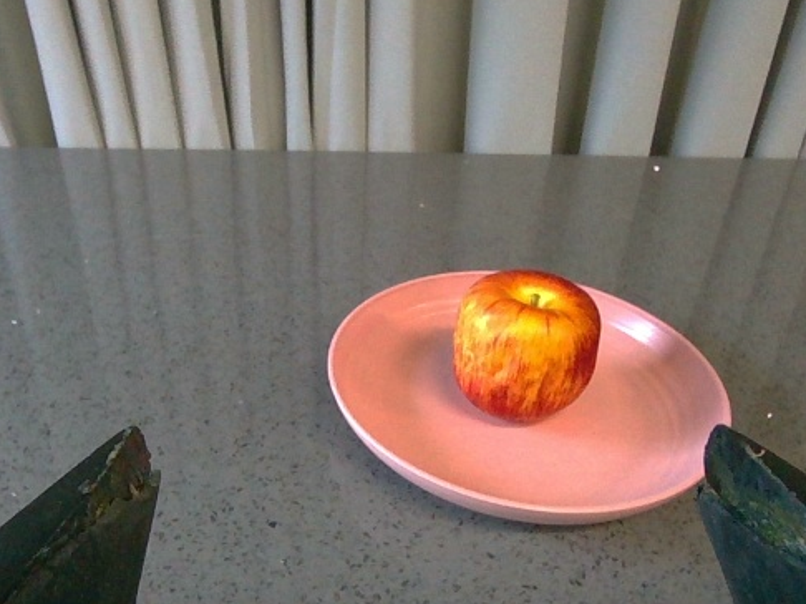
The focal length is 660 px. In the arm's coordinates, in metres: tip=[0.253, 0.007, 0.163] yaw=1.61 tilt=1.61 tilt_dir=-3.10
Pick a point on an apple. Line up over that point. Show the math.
Apple: pixel (526, 344)
Going straight down, the gripper lands: below the image
Offset right in the image ≈ 0.069 m
Offset up in the image ≈ 0.167 m
Image right, in the arm's axes = (cos(yaw), sin(yaw)) = (cos(1.61), sin(1.61)) = (-0.039, 0.999)
Image up, in the arm's axes = (-sin(yaw), cos(yaw)) = (-0.999, -0.039)
Move = offset right × image right + offset up × image up = 0.069 × (-0.039, 0.999) + 0.167 × (-0.999, -0.039) = (-0.170, 0.062) m
New position = tip + move = (0.253, 0.007) + (-0.170, 0.062) = (0.083, 0.069) m
Length of the move = √((-0.170)² + 0.062²) = 0.181 m
Already lined up (within 0.02 m)? 0.181 ≥ 0.02, so no
